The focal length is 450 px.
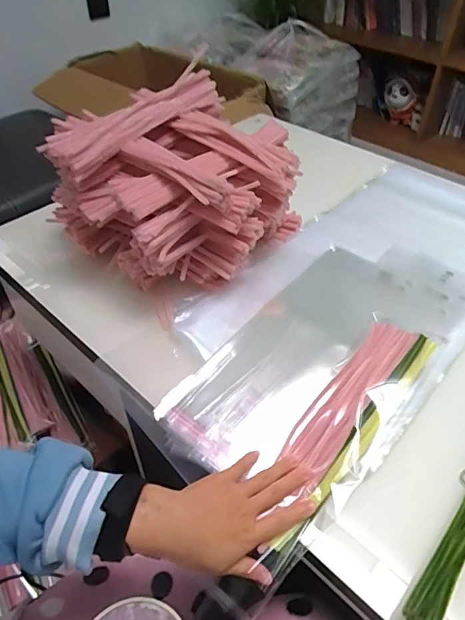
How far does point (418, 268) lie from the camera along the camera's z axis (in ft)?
2.274

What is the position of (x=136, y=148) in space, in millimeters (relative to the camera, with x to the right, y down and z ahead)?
(-131, -222, 622)

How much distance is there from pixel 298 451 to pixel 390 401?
0.122 meters

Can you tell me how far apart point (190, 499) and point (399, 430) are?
0.810ft

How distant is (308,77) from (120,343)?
1369 mm

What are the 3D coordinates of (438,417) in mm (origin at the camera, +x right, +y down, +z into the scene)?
(243, 126, 535)

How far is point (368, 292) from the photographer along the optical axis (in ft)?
2.173

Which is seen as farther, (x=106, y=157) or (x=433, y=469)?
(x=106, y=157)

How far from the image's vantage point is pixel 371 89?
2.312m

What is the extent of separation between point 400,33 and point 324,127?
0.932 metres

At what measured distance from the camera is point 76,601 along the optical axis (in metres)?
0.485

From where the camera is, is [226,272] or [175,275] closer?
[226,272]

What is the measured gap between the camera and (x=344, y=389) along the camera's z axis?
20.36 inches

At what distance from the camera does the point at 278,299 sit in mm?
649

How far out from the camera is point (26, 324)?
1159 millimetres

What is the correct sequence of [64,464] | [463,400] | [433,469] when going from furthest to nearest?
[463,400]
[433,469]
[64,464]

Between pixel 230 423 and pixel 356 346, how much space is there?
18.8 cm

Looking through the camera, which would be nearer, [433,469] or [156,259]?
[433,469]

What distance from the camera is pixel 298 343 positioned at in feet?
1.940

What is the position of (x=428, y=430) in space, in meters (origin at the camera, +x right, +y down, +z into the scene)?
(0.224, 0.138, 0.518)

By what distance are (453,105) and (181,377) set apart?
7.501ft

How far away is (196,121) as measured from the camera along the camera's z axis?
28.13 inches

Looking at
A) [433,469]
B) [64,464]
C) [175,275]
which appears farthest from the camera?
[175,275]
